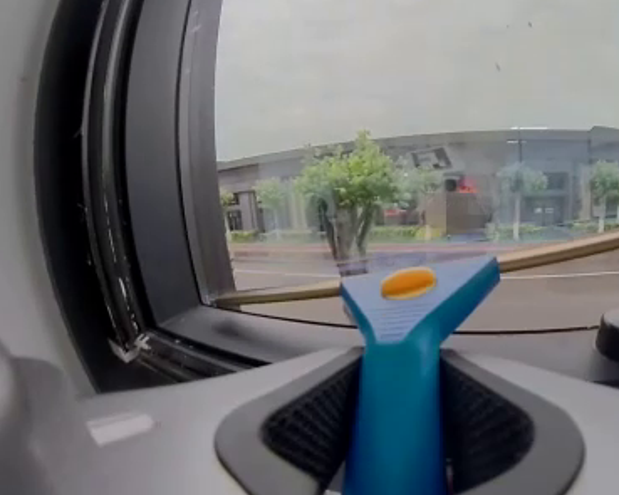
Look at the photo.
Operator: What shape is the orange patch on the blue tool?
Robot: The orange patch is an oval.
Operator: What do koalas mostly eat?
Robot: Eucalyptus leaves
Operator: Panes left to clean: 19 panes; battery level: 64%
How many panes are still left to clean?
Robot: There are 19 panes left to clean.
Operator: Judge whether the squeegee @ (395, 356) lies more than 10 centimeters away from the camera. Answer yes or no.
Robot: no
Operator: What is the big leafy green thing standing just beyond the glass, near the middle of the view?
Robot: Tree
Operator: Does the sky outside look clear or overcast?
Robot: Grey and overcast
